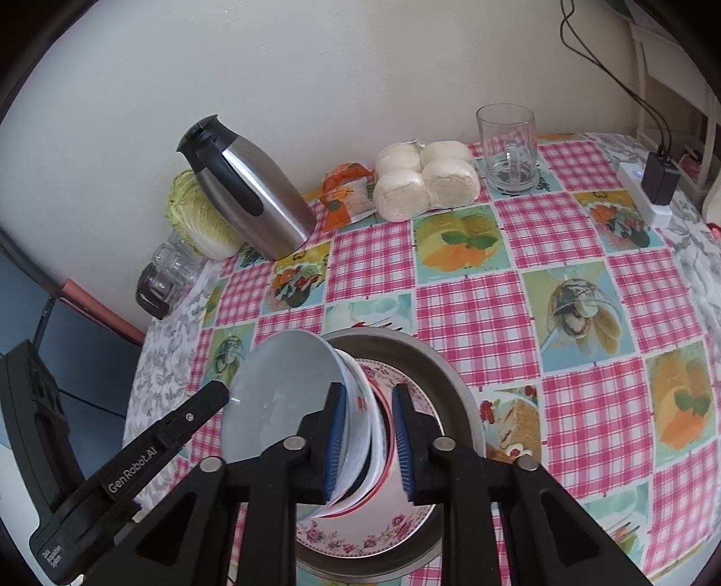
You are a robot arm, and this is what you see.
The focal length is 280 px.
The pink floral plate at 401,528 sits 6.5 inches from the camera.
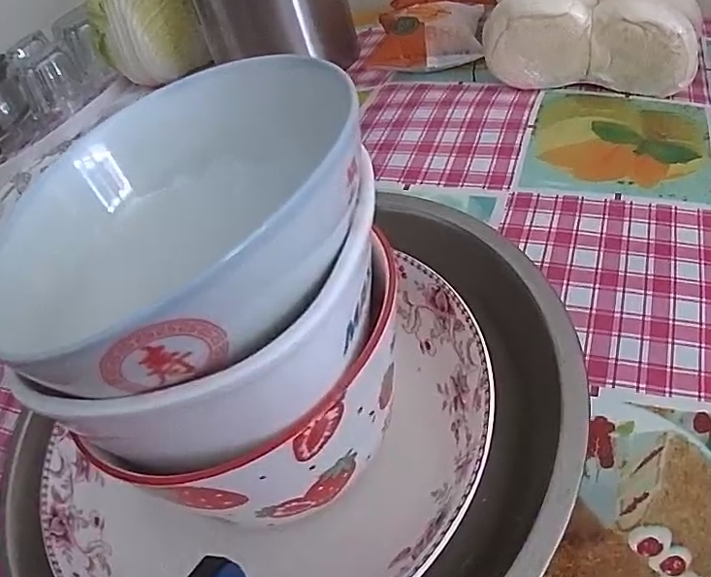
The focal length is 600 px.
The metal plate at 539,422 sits 6.5 inches from the camera.
